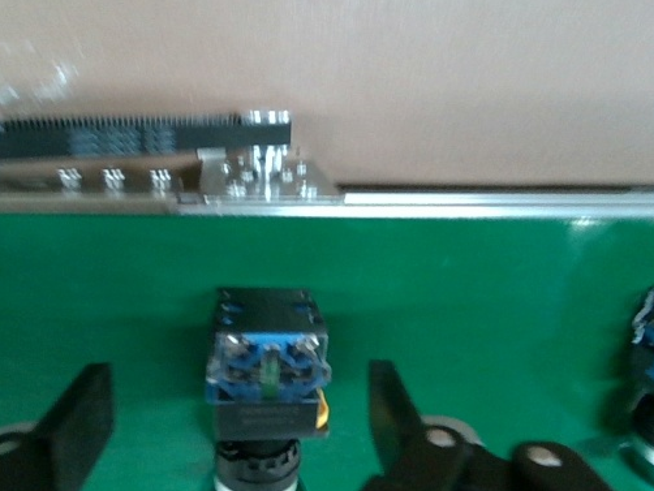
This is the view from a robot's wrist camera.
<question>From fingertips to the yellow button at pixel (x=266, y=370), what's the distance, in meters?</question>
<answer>0.011 meters.</answer>
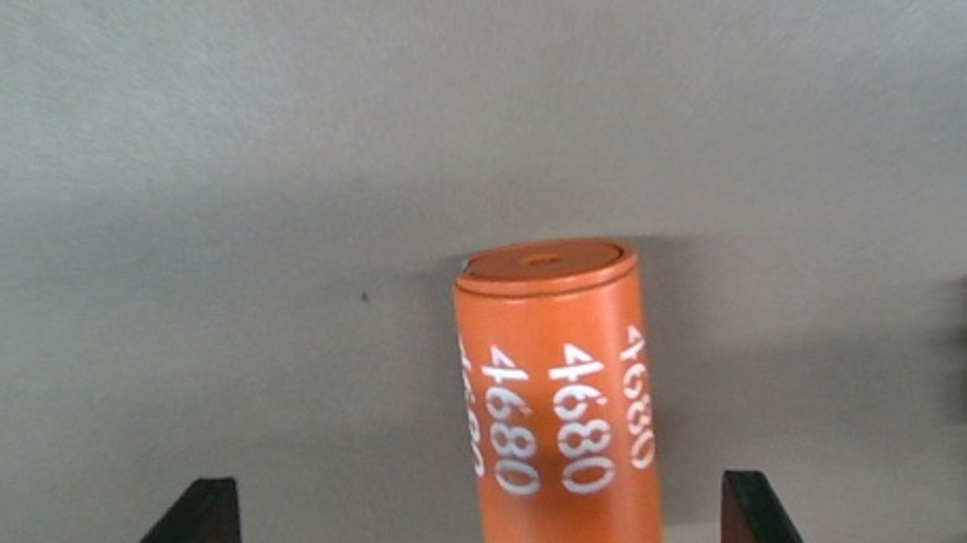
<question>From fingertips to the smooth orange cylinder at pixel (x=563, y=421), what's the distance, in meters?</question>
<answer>0.028 meters.</answer>
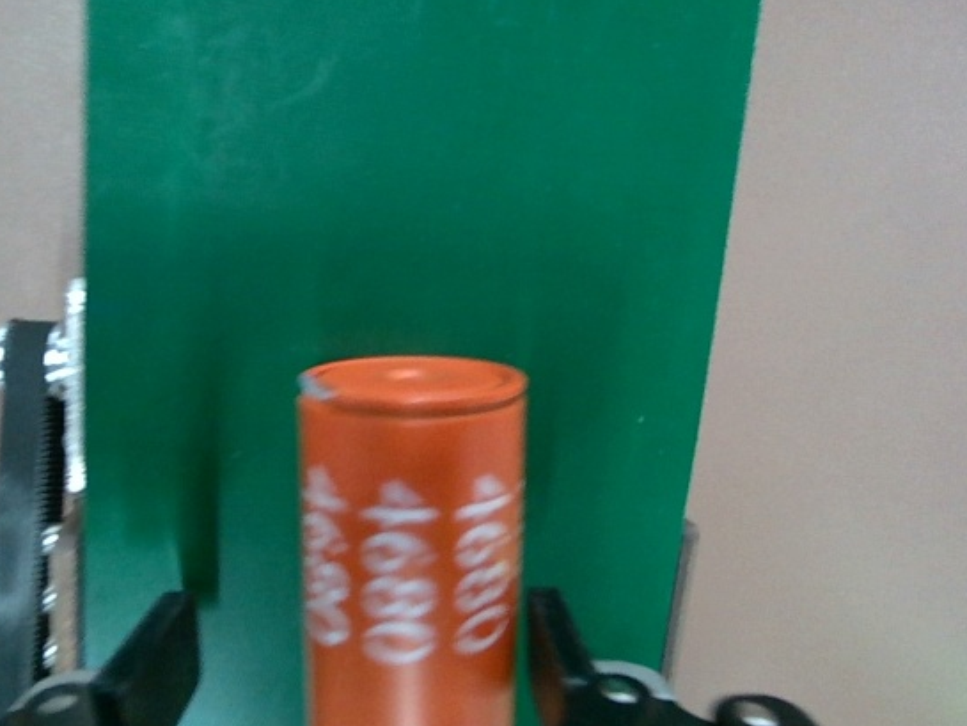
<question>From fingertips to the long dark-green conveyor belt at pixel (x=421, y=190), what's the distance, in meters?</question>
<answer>0.100 meters.</answer>
